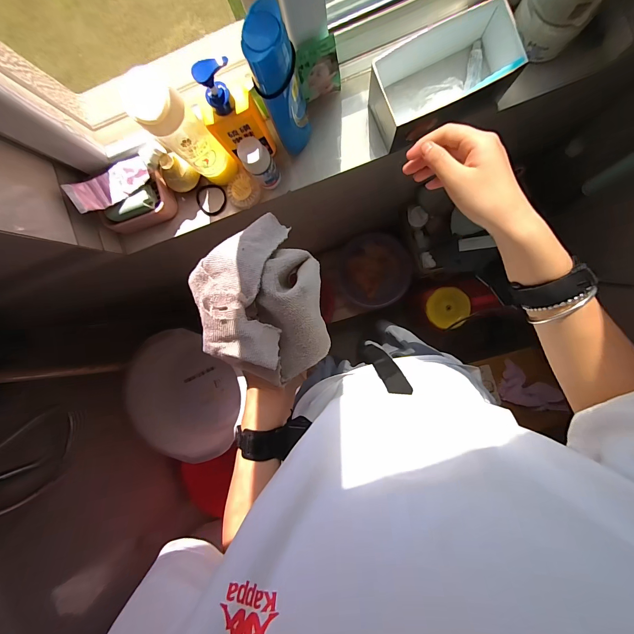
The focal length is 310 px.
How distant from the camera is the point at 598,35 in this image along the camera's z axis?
18.17 inches

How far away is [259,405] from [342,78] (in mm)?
527

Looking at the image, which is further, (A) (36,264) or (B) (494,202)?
(A) (36,264)

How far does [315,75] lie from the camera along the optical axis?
0.452m

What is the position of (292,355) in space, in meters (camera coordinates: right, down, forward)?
(-0.028, 0.046, 0.365)

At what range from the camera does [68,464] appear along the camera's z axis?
0.824 m

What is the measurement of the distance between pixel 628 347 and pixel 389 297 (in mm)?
866

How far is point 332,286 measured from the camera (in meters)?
1.138

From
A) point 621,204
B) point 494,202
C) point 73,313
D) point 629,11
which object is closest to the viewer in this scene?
point 494,202

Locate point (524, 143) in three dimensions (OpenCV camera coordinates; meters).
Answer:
(0.528, -0.441, 0.792)

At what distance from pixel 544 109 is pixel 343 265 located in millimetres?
657

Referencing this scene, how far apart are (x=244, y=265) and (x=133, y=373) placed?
0.923 meters

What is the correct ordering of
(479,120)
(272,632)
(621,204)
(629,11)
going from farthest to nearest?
(479,120) > (621,204) > (629,11) > (272,632)

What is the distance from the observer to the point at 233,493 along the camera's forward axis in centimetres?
37.1

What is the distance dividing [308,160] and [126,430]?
0.978 metres

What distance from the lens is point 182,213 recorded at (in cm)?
55.4

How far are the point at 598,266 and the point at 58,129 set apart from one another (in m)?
1.040

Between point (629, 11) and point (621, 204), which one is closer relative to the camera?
point (629, 11)

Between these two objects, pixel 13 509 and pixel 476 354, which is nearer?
pixel 13 509

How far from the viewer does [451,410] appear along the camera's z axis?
1.261 ft

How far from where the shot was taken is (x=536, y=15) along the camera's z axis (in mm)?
425

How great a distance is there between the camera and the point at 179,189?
1.771 ft

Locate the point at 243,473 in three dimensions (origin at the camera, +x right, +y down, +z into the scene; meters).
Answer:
(-0.089, 0.189, 0.377)
